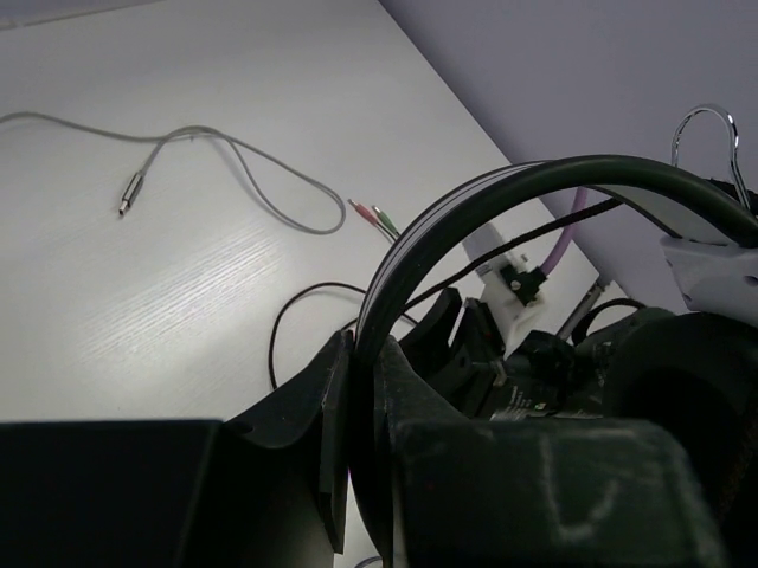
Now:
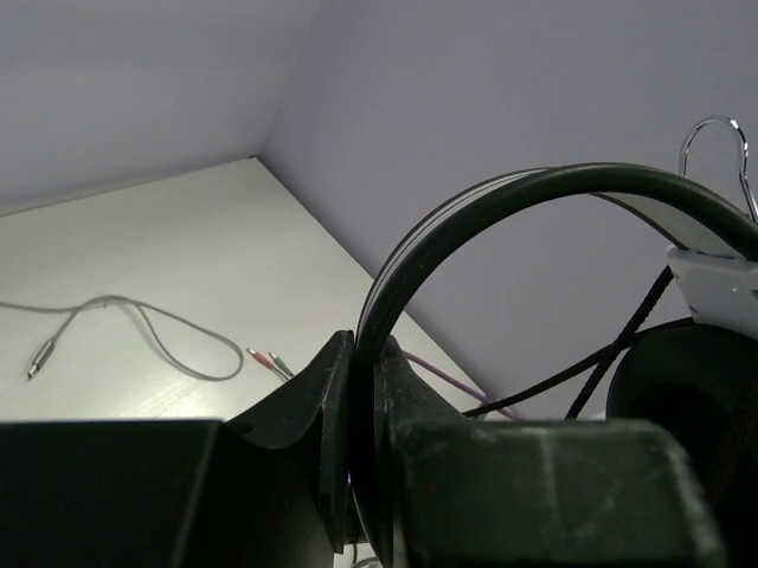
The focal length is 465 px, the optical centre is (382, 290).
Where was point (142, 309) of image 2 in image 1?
[235, 145]
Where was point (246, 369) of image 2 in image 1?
[349, 224]
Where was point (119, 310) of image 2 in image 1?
[208, 144]
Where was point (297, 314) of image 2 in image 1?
[402, 165]
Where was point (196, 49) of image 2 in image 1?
out of view
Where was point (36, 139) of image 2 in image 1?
out of view
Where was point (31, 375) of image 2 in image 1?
[122, 212]
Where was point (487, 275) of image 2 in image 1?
[636, 132]
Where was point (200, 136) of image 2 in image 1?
out of view
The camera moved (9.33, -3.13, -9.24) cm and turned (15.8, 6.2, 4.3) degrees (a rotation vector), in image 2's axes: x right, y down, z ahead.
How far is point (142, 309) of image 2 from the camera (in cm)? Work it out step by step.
Match in image 1: (235, 145)
Lens distortion: small
With the camera's turn undone = (235, 145) rotated by (-15.8, -6.2, -4.3) degrees = (179, 288)
Shift in x = 179 - 142 = 37 px
Pixels from centre = 179 - 382 = -203 px
Depth = (focal length · move right - pixels from centre · move ahead) / shift = (465 · 9.33 - (-203) · (-9.24)) / 37 = (4338.45 - 1875.72) / 37 = 2462.73 / 37 = 66.6 cm
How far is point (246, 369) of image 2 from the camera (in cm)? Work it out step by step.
Match in image 1: (349, 224)
Lens distortion: small
With the camera's turn undone = (349, 224) rotated by (-15.8, -6.2, -4.3) degrees = (297, 358)
Shift in x = 297 - 246 = 51 px
Pixels from centre = 297 - 382 = -85 px
Depth = (focal length · move right - pixels from centre · move ahead) / shift = (465 · 9.33 - (-85) · (-9.24)) / 51 = (4338.45 - 785.4) / 51 = 3553.05 / 51 = 69.7 cm
